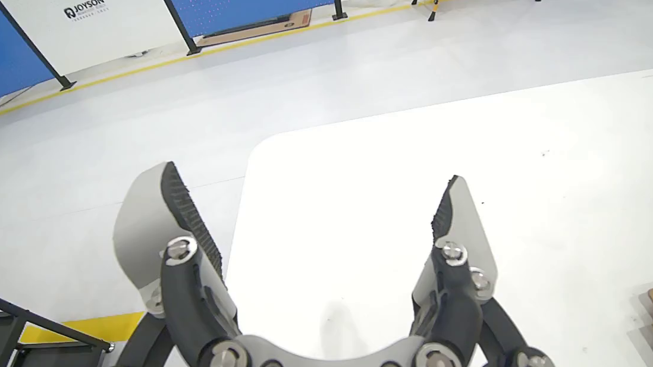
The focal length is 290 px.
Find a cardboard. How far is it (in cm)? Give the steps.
Location: (300, 19)
Edges: (197, 45), (310, 17)
Apparent size = √((310 − 197)² + (45 − 17)²) = 116 px
Actual size ≈ 108.7 cm
Distance = focal length × actual size / apparent size = 290 × 108.7 / 116 = 271.8 cm
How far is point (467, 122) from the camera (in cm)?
39.8
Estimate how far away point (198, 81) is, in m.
2.238
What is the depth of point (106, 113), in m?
2.194
